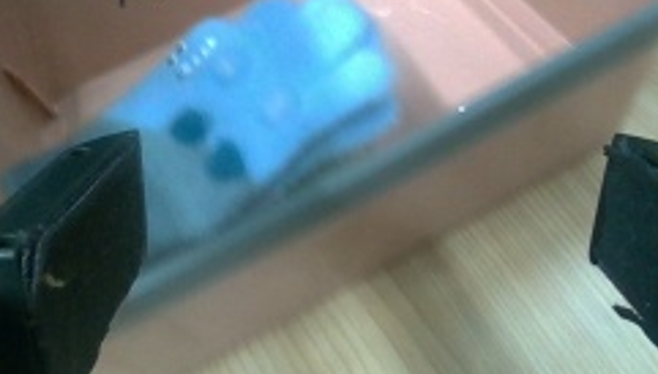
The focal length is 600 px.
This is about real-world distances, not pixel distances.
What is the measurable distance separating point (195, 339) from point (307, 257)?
50 mm

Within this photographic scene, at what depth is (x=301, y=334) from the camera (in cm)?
23.2

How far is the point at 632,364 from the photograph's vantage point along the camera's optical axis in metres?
0.206

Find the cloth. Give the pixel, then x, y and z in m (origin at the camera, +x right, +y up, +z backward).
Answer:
[266, 94], at (-0.023, 0.034, -0.217)

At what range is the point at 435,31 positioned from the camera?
11.54 inches

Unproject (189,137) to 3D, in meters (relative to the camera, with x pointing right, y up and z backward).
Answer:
(-0.049, 0.017, -0.206)

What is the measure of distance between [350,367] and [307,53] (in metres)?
0.120

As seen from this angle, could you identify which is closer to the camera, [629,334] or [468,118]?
[468,118]

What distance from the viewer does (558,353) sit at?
212mm

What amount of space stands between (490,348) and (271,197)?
9.5 cm

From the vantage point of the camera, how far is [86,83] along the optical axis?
0.314 metres

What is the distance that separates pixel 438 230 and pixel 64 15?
20.6 cm

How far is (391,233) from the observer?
213 millimetres

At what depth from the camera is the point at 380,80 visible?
9.24 inches

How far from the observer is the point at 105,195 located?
0.072 m

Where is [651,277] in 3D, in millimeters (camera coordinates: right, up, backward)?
(45, -13, -86)

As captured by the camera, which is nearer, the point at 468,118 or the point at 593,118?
the point at 468,118

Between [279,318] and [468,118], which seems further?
[279,318]

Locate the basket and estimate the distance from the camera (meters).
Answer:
(577, 72), 0.171 meters
